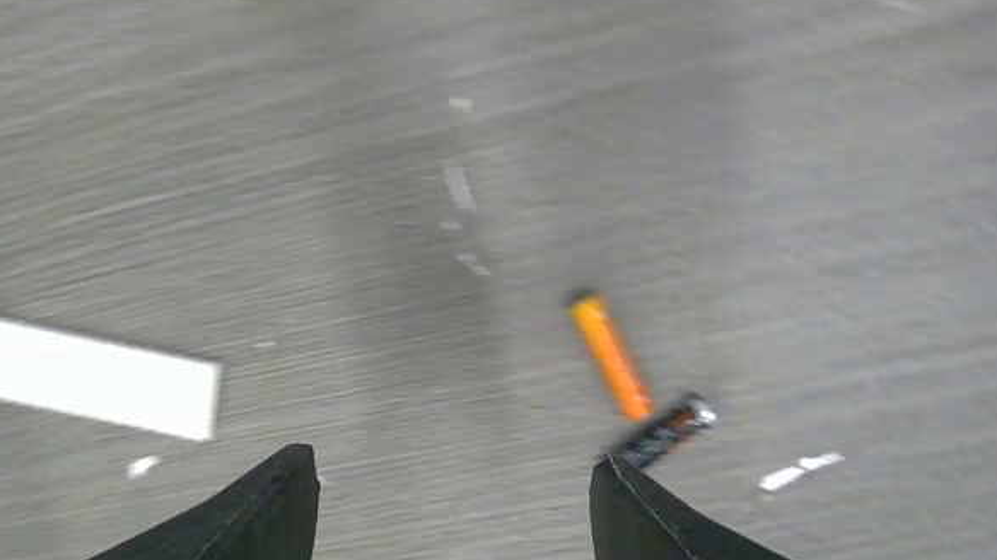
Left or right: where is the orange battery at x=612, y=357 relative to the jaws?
right

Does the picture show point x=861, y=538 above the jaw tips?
no

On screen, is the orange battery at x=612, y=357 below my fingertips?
no

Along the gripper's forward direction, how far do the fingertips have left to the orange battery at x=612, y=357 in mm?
~77 mm

